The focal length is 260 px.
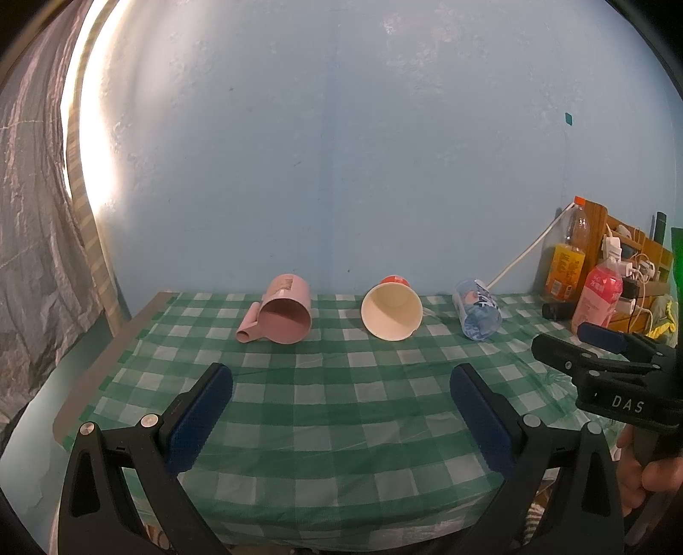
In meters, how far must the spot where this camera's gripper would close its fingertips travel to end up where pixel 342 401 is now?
0.170

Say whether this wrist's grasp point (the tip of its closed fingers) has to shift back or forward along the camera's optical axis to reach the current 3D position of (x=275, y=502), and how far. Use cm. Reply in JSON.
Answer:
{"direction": "forward", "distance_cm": 2.8}

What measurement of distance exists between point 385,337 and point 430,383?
4.09 inches

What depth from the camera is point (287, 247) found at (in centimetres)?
46.7

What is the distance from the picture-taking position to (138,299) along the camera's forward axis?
0.484 metres

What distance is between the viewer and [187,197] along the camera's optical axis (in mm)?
409

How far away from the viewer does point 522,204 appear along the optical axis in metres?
0.449

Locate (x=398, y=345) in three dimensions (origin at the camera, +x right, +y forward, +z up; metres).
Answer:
(0.085, 0.369, -0.085)

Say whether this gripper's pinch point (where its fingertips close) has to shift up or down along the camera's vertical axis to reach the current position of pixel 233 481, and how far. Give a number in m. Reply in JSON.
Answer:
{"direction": "down", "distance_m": 0.136}

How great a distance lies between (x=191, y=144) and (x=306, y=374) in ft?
1.421

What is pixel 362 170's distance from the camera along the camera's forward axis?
0.416 meters

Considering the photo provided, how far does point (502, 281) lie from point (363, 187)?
0.385 meters

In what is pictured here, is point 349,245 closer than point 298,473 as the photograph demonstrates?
No

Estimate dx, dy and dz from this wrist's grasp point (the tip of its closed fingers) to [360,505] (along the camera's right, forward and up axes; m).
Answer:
(0.018, 0.031, -0.146)

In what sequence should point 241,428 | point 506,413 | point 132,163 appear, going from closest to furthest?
point 506,413 < point 241,428 < point 132,163

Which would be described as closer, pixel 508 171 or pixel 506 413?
pixel 506 413

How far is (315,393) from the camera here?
281mm

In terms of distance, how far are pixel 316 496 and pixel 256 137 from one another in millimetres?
492

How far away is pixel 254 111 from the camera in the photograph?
14.04 inches

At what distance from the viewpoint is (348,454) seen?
210mm

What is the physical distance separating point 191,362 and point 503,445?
35.2cm

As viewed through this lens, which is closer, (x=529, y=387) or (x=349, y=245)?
(x=529, y=387)

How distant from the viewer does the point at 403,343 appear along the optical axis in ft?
1.236

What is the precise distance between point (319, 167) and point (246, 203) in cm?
14.3

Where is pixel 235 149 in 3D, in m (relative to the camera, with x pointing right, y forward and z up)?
(-0.179, 0.383, 0.237)

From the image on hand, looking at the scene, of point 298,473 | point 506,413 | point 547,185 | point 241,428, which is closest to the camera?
point 506,413

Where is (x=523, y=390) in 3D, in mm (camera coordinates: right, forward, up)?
(250, 271, -140)
